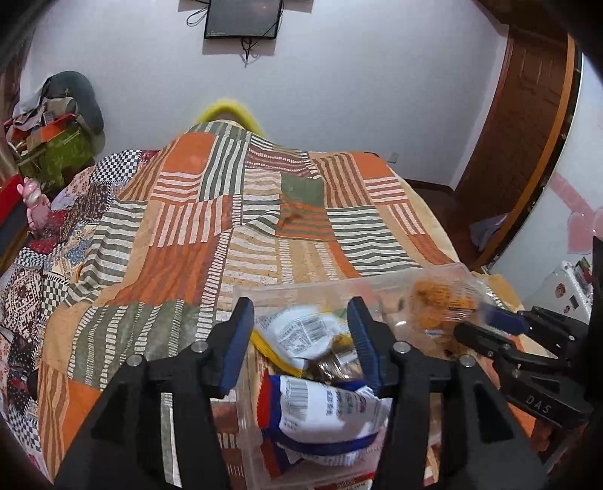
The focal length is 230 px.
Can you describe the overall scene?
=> A bed with a striped patchwork cover in orange, green and white fills much of a room with pale walls. In front is a clear plastic container holding several packages, with black gripper parts reaching over it. A brown door stands at the right, and bags are piled at the left.
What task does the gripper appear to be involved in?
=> It seems to be handling packaged items in a clear plastic container on a bed.
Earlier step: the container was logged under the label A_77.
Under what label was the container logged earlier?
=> A_77
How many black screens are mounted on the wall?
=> There is one black screen on the wall.
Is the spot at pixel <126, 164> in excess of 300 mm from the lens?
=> Yes
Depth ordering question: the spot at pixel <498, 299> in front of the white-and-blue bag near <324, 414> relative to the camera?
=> No
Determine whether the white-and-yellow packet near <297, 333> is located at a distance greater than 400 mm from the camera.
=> No
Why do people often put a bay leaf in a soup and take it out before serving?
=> It adds flavour while cooking but stays tough and unpleasant to chew.
